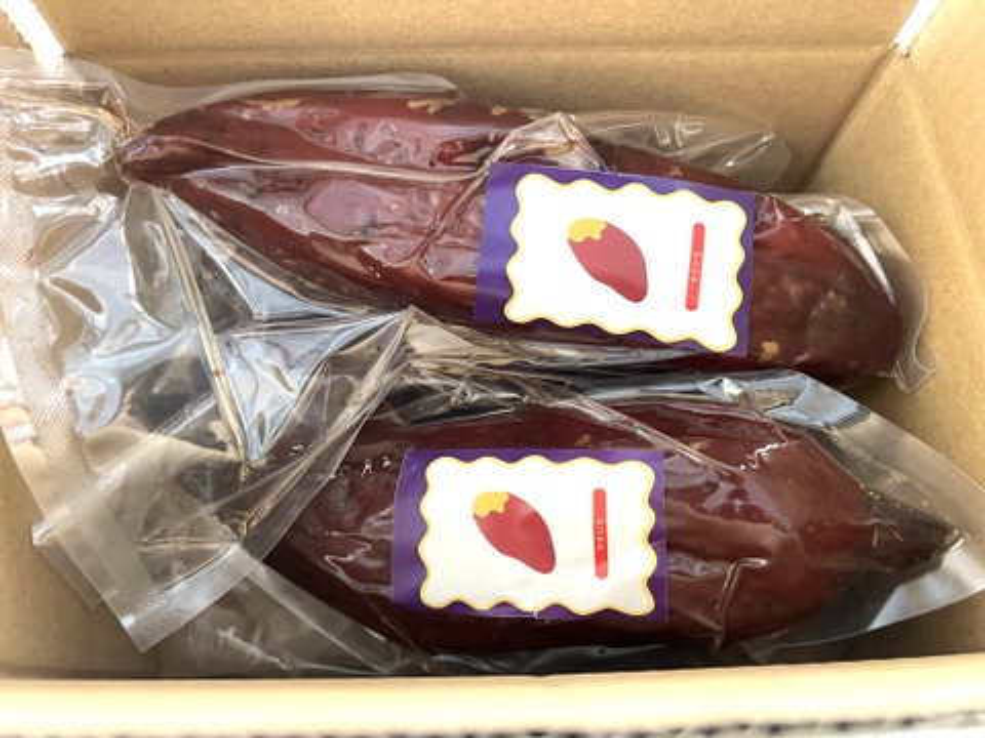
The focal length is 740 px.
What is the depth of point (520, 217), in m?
0.182
